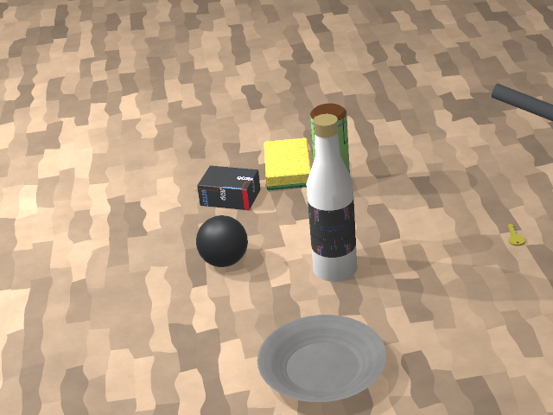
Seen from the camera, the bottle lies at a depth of 4.4 ft.
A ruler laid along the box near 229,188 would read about 0.3 ft.
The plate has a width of 0.5 ft.
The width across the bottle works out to 0.2 ft.
